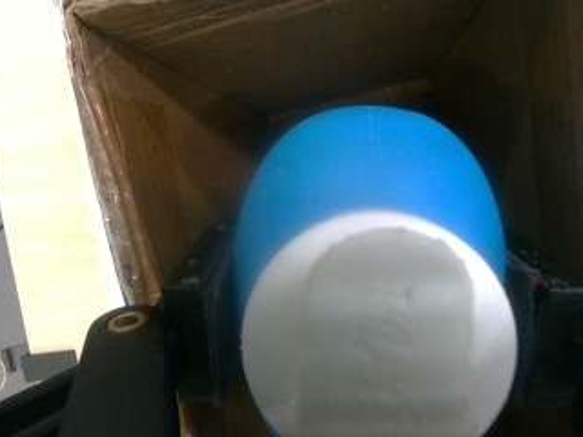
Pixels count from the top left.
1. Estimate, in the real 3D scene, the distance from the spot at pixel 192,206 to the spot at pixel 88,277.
23.9 cm
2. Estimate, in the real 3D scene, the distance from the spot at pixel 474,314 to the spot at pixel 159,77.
9.5 cm
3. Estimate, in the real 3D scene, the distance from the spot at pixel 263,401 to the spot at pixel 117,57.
7.8 cm
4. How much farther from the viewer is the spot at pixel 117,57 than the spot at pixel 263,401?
2.6 cm
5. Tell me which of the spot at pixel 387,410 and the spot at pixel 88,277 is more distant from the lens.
The spot at pixel 88,277
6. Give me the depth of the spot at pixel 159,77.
10.7 cm
